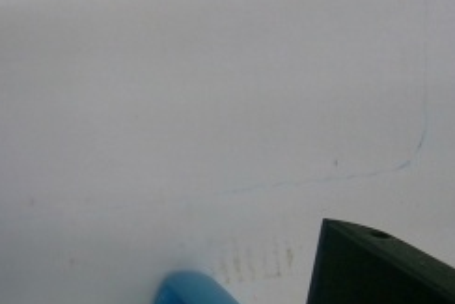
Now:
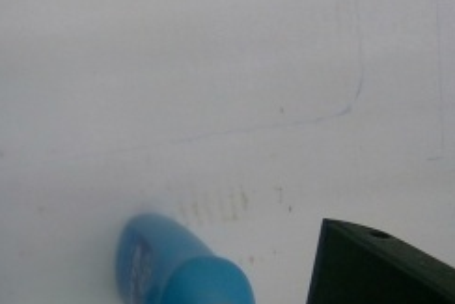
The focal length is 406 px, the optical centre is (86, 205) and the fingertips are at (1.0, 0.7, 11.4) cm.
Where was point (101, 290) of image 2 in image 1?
out of view
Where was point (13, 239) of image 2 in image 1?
[42, 292]
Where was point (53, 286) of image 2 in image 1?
out of view
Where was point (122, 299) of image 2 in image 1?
out of view
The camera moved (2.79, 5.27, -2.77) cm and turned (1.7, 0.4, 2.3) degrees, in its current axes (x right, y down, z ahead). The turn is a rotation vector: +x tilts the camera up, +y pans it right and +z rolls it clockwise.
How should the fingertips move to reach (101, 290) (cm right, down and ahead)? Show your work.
Match in image 1: out of view, so can't triangulate
Depth by eye ≈ 37.1 cm
Right of the camera = (x - centre x) * depth / focal length = (101 - 86) * 37.1 / 406 = 1.4 cm
Down from the camera = (y - centre y) * depth / focal length = (290 - 205) * 37.1 / 406 = 7.8 cm
Offset = (right, down, depth) - fingertips = (1.4, 7.8, 37.1) - (1.0, 0.7, 11.4) = (0.4, 7.1, 25.7) cm
Would the fingertips close on that exact spot? no
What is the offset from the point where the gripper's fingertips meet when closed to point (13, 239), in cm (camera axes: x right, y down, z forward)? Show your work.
Match in image 1: (42, 292)
Lens distortion: small
Corrected for the turn = (42, 292) rotated by (-1.7, -0.4, -2.3) degrees = (43, 307)
Disparity in y = 307 - 239 = 68 px
Pixels from centre = 307 - 205 = 102 px
Depth = (focal length * move down - pixels from centre * move ahead) / disparity = (406 * 5.27 - 102 * (-2.77)) / 68 = (2139.62 - (-282.54)) / 68 = 2422.16 / 68 = 35.6 cm
Right of the camera = (x - centre x) * depth / focal length = (13 - 86) * 35.6 / 406 = -6.4 cm
Down from the camera = (y - centre y) * depth / focal length = (239 - 205) * 35.6 / 406 = 3.0 cm
Offset = (right, down, depth) - fingertips = (-6.4, 3.0, 35.6) - (1.0, 0.7, 11.4) = (-7.4, 2.3, 24.2) cm
Would the fingertips close on that exact spot? no
